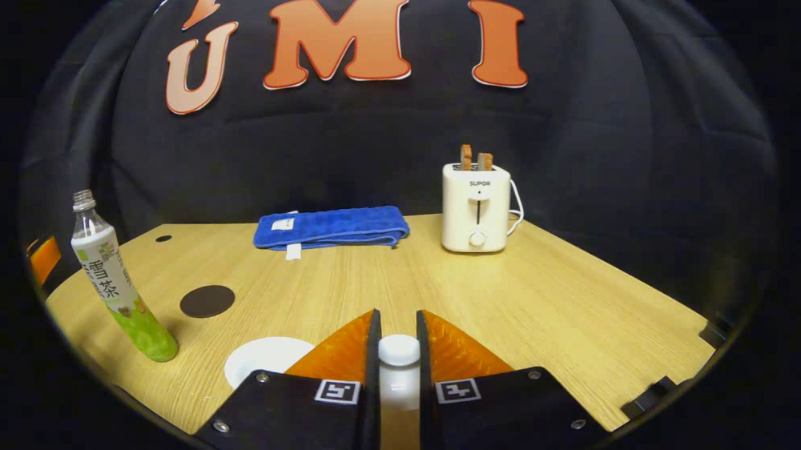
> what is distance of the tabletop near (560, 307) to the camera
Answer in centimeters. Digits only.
25.2
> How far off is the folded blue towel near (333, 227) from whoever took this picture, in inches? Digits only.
23.7
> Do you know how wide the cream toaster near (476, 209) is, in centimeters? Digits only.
12.5
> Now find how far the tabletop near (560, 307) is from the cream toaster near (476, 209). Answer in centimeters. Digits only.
24.4
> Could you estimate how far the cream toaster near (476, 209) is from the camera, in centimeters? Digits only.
44.1
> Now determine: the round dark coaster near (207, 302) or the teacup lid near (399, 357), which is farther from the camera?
round dark coaster
